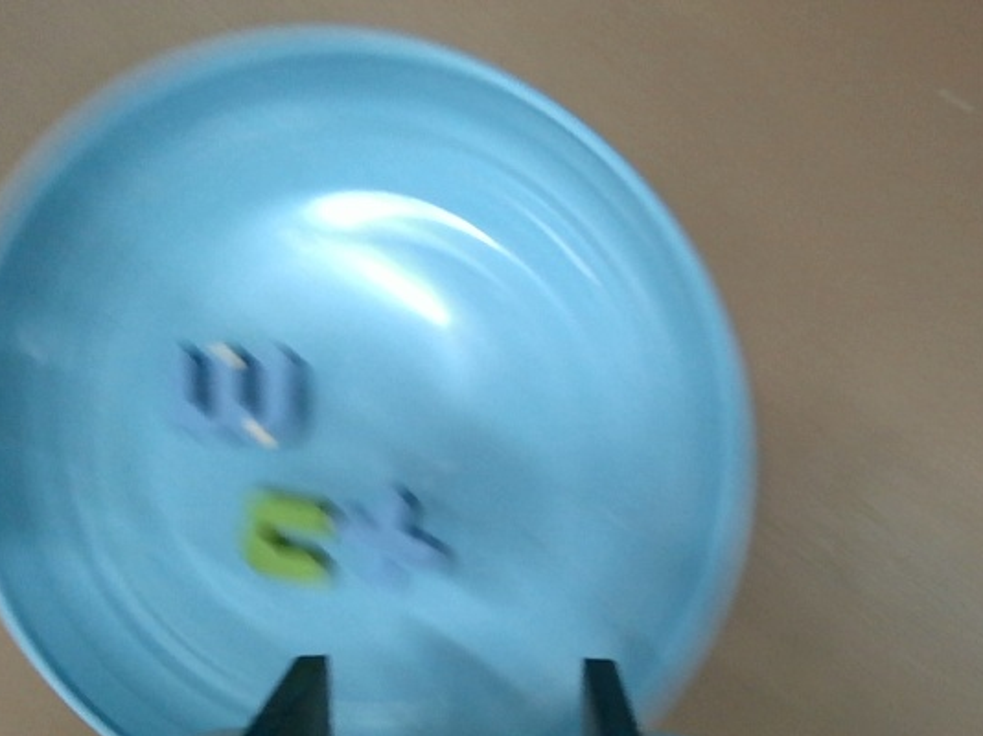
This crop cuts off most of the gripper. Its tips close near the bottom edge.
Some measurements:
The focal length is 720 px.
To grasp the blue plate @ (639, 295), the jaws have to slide right.
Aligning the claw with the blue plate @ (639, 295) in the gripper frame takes 45 millimetres to the right and 98 millimetres up.
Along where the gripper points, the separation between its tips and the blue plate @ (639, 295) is 17 millimetres.
